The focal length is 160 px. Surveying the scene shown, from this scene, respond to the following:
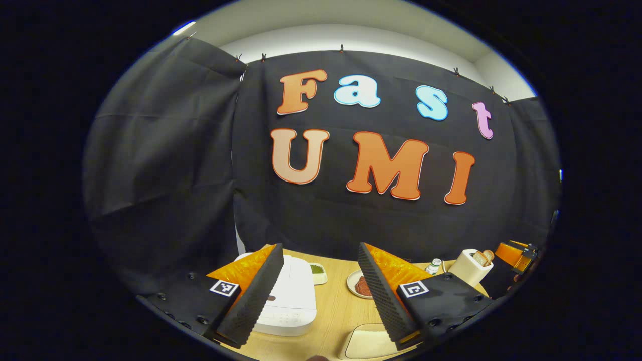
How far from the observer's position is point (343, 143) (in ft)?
2.32

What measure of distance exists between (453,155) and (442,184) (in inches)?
6.67

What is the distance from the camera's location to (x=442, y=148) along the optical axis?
0.57 m

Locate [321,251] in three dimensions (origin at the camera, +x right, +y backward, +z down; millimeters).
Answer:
(3, -831, 435)

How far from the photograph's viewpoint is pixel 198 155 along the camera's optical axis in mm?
628

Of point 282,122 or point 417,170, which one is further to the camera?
point 282,122

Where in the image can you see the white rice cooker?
(290, 301)

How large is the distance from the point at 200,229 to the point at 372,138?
3.388 ft

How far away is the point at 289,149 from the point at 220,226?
0.69m

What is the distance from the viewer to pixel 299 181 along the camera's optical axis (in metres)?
0.80

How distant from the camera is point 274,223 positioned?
908 mm

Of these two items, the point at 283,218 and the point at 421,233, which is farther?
the point at 283,218

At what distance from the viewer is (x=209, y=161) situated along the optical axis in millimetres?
719

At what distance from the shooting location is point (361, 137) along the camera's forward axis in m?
0.67

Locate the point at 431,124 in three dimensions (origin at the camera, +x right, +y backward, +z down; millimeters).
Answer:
(522, -577, -318)

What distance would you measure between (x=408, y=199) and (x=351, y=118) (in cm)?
50.3

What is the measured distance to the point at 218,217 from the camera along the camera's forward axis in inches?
32.21

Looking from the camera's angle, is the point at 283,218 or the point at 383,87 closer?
the point at 383,87

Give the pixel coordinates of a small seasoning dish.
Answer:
(318, 273)
